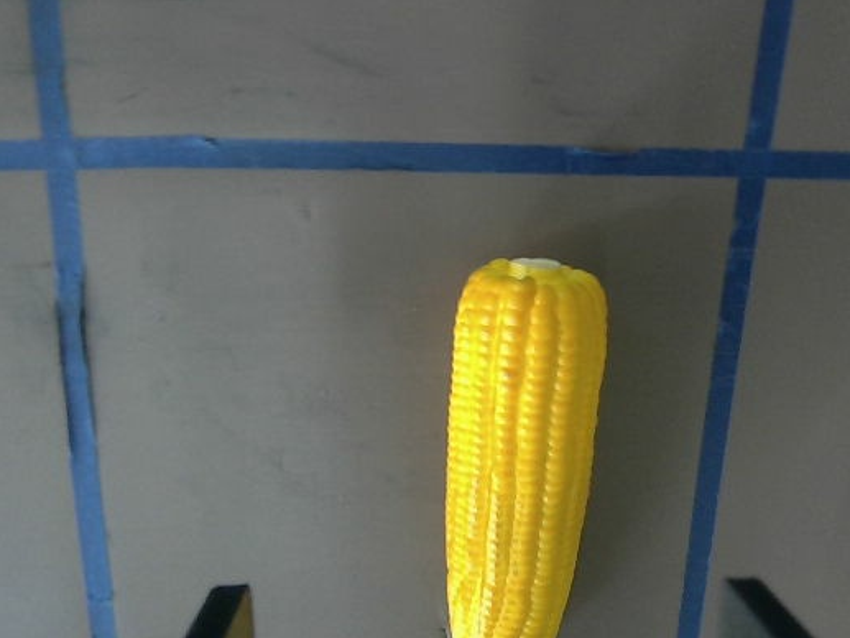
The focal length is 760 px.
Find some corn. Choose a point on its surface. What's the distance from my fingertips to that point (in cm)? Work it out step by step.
Where the fingertips would meet: pixel (479, 599), depth ≈ 16.0 cm
Corn: pixel (531, 316), depth ≈ 24.1 cm
Ahead = object depth − fingertip depth = 24.1 − 16.0 = 8.1 cm
Right of the fingertips ≈ 2.3 cm
Down from the fingertips ≈ -6.0 cm
Total distance = √(ahead² + right² + down²) = √(8.1² + 2.3² + (-6.0)²) = 10.3 cm
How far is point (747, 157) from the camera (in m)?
0.272
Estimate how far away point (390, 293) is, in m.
0.280
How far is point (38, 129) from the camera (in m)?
0.258
